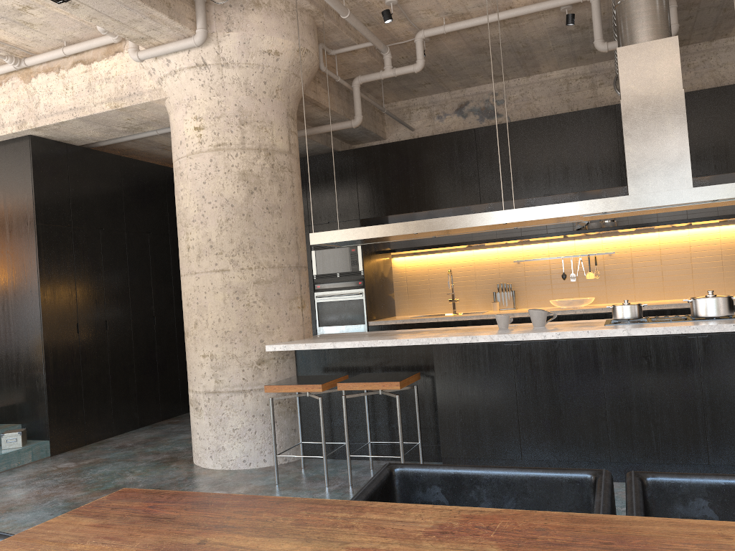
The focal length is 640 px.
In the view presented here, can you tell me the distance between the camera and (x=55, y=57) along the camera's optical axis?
18.2 feet

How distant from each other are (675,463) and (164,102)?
4661 mm

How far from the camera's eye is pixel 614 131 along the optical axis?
6502 millimetres

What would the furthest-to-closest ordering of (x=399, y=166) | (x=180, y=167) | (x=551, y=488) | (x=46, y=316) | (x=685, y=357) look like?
1. (x=399, y=166)
2. (x=46, y=316)
3. (x=180, y=167)
4. (x=685, y=357)
5. (x=551, y=488)

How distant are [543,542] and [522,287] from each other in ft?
22.1

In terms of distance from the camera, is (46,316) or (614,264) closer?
(46,316)

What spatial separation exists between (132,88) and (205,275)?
1747mm

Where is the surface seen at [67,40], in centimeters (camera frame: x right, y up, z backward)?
(-259, 202, -548)

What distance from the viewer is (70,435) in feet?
20.1

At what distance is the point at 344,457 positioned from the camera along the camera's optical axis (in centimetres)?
500

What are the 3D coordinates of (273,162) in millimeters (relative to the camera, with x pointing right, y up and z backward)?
(-764, 915, -5153)

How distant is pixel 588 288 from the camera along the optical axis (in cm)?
756

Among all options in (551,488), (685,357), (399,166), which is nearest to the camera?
(551,488)

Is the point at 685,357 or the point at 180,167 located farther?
the point at 180,167

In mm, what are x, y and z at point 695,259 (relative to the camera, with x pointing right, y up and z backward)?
(3681, 181, -7135)

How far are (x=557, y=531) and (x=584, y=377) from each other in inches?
112

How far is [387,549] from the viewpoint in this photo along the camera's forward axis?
1.32 metres

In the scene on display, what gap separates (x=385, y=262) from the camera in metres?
8.25

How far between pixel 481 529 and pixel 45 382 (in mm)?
5588

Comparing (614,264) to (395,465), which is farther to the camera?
(614,264)

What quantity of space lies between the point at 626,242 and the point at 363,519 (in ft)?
22.0

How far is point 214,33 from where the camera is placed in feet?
15.8

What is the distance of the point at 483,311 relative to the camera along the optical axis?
8.04 m
